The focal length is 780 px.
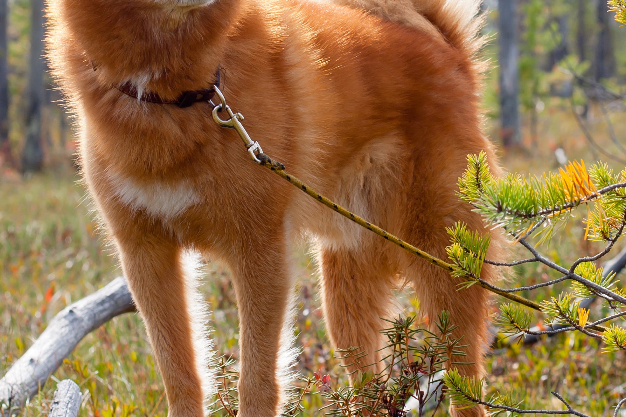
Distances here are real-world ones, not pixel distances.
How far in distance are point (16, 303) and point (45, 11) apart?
8.86 feet

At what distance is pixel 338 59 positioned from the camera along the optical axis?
2.68 meters

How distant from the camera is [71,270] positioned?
6177 millimetres

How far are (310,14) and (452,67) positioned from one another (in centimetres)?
56

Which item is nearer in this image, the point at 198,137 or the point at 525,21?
the point at 198,137

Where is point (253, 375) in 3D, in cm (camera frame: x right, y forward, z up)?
(-16, 237, -48)

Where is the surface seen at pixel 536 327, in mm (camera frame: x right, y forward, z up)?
(576, 2003, -308)

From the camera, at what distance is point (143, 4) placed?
7.70ft

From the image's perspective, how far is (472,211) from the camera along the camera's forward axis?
8.73 ft

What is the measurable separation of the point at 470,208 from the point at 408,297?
6.79 feet

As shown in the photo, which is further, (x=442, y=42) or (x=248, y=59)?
(x=442, y=42)

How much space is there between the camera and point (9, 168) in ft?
39.1

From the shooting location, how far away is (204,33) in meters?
2.39

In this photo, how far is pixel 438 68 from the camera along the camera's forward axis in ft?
9.23

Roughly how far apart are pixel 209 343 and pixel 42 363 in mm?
989

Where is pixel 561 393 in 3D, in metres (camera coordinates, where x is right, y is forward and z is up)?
(1.14, 3.56, -0.85)

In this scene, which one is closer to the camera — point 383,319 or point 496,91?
point 383,319

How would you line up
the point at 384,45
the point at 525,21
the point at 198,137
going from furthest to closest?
the point at 525,21 > the point at 384,45 > the point at 198,137

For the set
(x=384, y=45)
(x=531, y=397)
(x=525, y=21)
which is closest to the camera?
(x=384, y=45)

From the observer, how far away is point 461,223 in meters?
2.13

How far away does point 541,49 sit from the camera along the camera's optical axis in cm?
1559

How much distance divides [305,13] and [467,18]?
751mm

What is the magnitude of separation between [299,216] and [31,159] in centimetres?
1027
